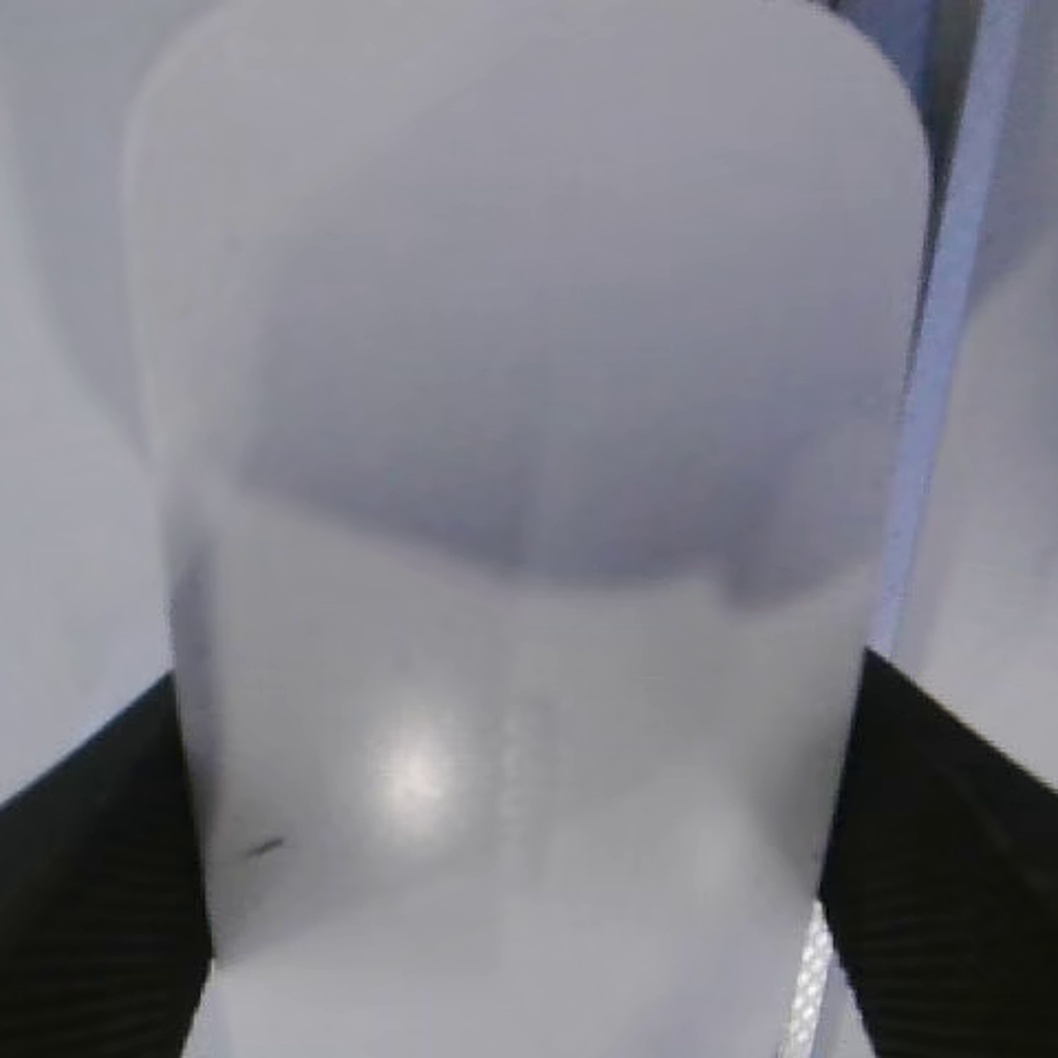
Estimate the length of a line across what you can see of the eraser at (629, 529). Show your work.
Actual size: about 6.1 cm
Endpoints: (166, 529), (882, 529)
Apparent size = 882 - 166 = 716 px
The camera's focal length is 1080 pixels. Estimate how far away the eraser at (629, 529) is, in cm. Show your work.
Depth = focal length * actual size / apparent size = 1080 * 6.1 / 716 = 9.2 cm
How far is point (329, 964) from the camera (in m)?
0.108
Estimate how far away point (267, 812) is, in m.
0.100
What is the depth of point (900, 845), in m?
0.095
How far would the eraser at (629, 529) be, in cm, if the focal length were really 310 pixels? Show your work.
Depth = focal length * actual size / apparent size = 310 * 6.1 / 716 = 2.6 cm
